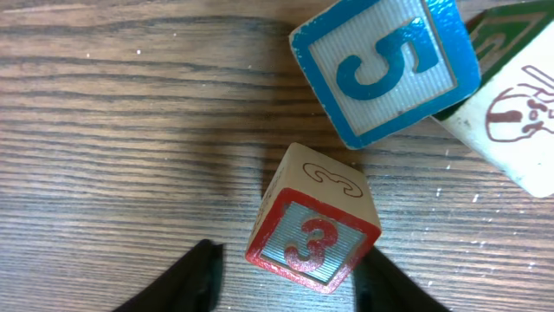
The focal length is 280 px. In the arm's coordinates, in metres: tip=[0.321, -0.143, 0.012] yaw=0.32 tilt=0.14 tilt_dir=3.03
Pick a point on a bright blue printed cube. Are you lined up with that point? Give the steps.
Bright blue printed cube: at (383, 50)
Where the gripper would land: (275, 256)
Error right in the picture ≈ 0.023 m
Error up in the picture ≈ 0.066 m
Picture right, in the arm's axes = (cos(yaw), sin(yaw)) = (cos(0.32), sin(0.32)) = (0.949, 0.315)
Picture up, in the arm's axes = (-sin(yaw), cos(yaw)) = (-0.315, 0.949)
Move = error right × picture right + error up × picture up = 0.023 × (0.949, 0.315) + 0.066 × (-0.315, 0.949) = (0.001, 0.070) m
Target = tip + move = (0.321, -0.143) + (0.001, 0.070) = (0.322, -0.073) m
Length of the move = √(0.001² + 0.070²) = 0.070 m
Lined up (within 0.02 m)? 0.070 ≥ 0.02, so no
